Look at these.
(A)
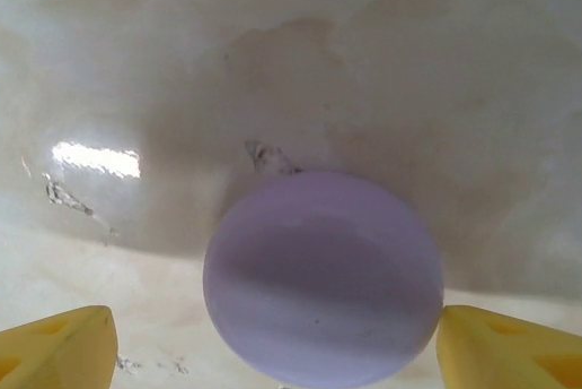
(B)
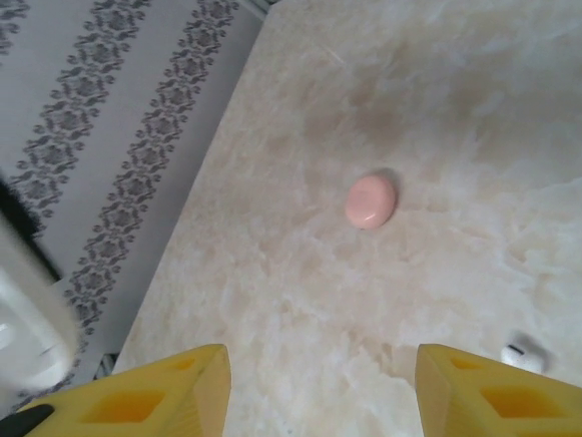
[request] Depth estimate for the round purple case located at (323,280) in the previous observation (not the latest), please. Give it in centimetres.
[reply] Around 8.4 centimeters.
